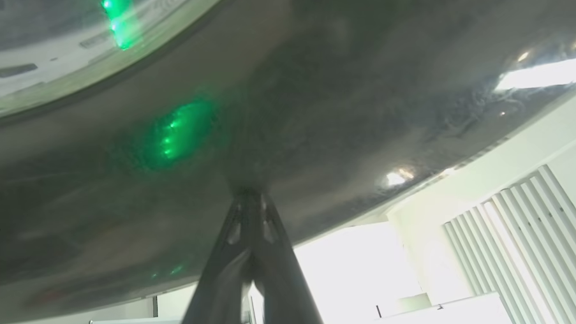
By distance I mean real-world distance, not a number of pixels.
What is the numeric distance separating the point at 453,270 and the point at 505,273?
0.356 m

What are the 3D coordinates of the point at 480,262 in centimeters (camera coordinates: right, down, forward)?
(135.6, 71.6, 230.1)

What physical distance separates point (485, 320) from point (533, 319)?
3.068 ft

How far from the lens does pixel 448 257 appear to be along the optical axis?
8.183 feet

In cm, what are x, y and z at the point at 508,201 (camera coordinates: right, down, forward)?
(146.6, 27.1, 220.3)

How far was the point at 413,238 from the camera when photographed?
9.086 ft

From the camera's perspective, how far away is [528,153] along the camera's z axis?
211.2cm

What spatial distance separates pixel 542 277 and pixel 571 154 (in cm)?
76.4

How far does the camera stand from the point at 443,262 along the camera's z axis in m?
2.524

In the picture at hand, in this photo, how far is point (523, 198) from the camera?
2130mm

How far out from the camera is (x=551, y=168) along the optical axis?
2.049 metres

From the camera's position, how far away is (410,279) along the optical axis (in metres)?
2.629

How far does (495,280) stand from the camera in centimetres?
219.8

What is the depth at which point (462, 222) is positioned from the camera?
7.989ft

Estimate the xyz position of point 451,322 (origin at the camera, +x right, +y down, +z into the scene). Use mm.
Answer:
(688, 679, 1345)
